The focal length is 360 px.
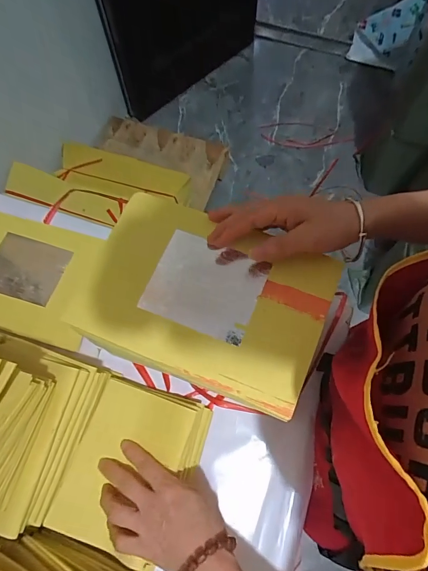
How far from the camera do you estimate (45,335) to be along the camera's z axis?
18.32 inches

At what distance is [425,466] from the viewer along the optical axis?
17.5cm

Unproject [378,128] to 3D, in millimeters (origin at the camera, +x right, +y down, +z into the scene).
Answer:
(769, -730, 1699)

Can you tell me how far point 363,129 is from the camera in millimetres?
1718

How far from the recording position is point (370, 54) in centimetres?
187.1

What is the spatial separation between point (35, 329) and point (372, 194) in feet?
5.127

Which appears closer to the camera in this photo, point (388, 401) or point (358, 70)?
point (388, 401)

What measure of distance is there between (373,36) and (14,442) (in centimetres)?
225.9

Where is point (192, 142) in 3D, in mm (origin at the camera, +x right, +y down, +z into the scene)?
(-90, -609, 1551)

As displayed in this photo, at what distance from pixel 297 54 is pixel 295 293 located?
2.036 meters

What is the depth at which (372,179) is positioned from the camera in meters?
1.628

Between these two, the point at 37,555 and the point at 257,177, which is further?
the point at 257,177

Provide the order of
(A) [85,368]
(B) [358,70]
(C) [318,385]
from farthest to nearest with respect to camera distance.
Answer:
(B) [358,70] > (C) [318,385] > (A) [85,368]

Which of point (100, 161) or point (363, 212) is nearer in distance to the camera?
point (363, 212)

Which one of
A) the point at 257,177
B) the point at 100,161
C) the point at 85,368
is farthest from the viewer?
the point at 257,177

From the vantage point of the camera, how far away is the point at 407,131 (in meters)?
1.245

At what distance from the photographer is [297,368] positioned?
0.310 metres

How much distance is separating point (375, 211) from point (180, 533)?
33.4 cm

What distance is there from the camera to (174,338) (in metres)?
0.317

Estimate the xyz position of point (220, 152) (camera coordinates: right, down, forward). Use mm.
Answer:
(30, -587, 1604)

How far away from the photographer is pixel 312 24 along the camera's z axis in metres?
2.070

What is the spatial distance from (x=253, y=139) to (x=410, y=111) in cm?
72.6

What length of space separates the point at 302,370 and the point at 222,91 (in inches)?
73.18
